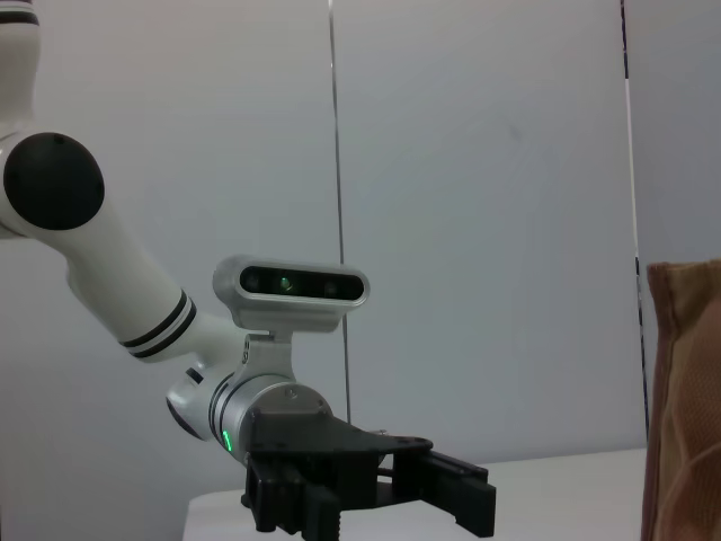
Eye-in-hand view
[INFO] the surface at (181, 282) distance to camera: 81.9 centimetres
[INFO] 3D dist the surface at (666, 149) to the surface at (428, 382): 41.9 centimetres
[INFO] camera-to-surface at (135, 165) distance: 81.1 centimetres
[INFO] sensor-to-surface at (621, 422) distance: 91.3 centimetres
[INFO] the surface at (181, 282)–the surface at (41, 379) distance: 19.4 centimetres
